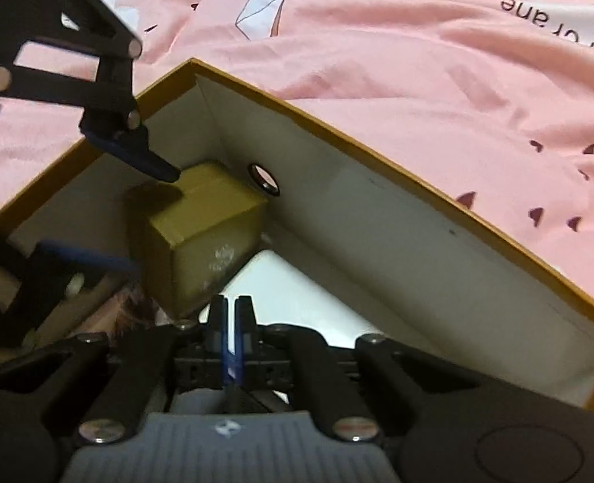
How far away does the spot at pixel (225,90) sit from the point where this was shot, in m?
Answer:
Depth: 0.173 metres.
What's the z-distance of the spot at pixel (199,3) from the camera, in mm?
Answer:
Somewhere near 398 millimetres.
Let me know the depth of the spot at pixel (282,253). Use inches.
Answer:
It's roughly 9.5 inches from the lens.
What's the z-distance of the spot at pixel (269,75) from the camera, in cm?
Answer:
Close to 30.1 centimetres.
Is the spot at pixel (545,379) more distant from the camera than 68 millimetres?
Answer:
yes
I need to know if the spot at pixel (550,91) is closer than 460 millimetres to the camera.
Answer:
yes
